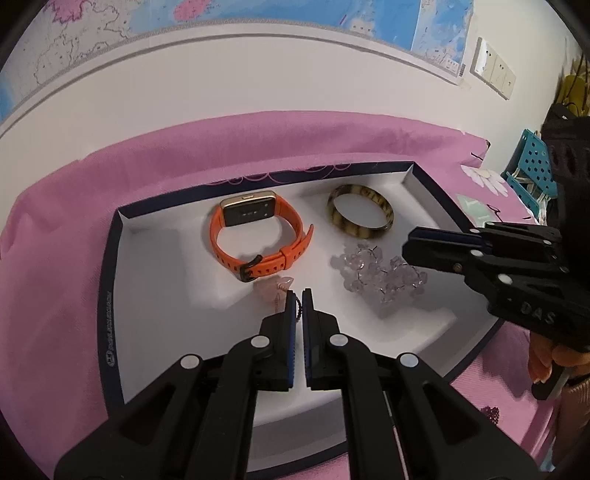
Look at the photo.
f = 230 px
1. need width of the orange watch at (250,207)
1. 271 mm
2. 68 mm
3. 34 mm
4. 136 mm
2.
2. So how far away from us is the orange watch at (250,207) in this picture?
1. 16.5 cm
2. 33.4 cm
1.
